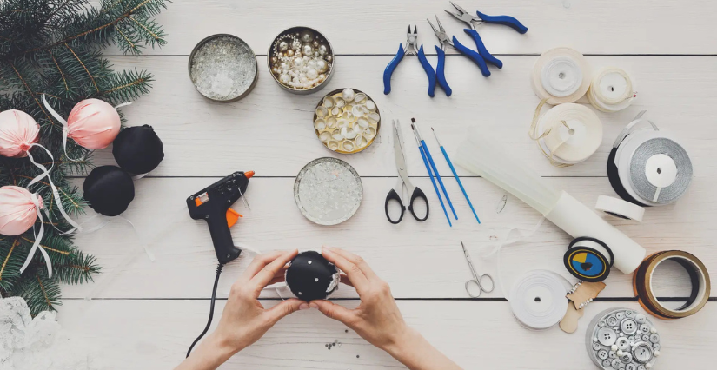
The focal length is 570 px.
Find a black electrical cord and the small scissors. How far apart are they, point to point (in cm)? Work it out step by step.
Black electrical cord: at (210, 307), depth ≈ 86.6 cm
Small scissors: at (403, 181), depth ≈ 87.0 cm
Offset across the image ≈ 34.8 cm
Depth offset = 87.0 − 86.6 = 0.4 cm
Straight-line distance = √(offset across the image² + depth offset²) = √(34.8² + 0.4²) = 34.8 cm
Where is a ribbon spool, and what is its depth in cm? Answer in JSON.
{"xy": [648, 166], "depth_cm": 82.1}
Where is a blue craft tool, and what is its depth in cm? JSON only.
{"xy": [430, 175], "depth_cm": 87.2}
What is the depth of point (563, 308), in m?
0.862
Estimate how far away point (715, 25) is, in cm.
88.8
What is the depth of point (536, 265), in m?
0.881
